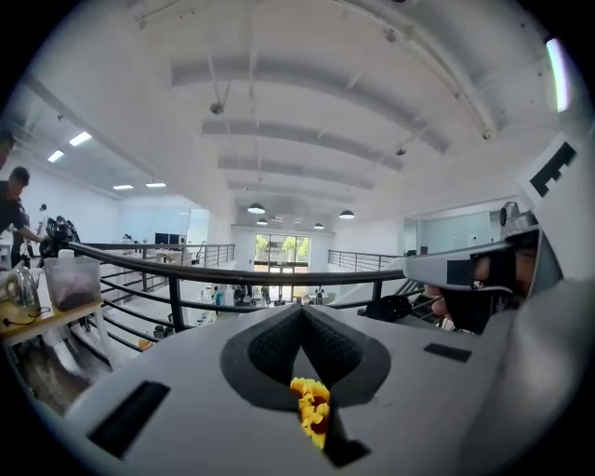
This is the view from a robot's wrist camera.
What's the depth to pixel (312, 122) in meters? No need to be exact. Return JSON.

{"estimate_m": 2.8}

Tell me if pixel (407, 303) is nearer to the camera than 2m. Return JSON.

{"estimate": true}

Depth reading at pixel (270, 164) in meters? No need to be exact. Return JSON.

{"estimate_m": 4.5}

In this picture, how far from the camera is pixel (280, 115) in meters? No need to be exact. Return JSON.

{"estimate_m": 2.6}

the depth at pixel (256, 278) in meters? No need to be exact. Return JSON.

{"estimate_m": 0.8}

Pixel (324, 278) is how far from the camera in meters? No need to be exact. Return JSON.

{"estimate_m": 0.9}

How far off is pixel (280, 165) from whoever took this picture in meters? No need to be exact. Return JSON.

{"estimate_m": 4.6}

